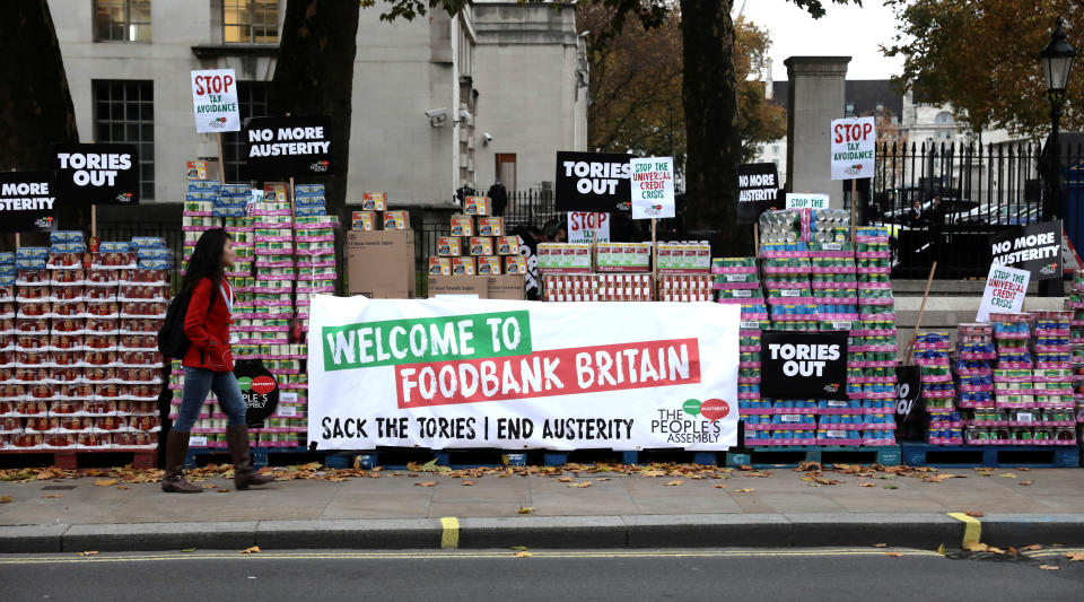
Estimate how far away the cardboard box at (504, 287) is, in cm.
1071.9
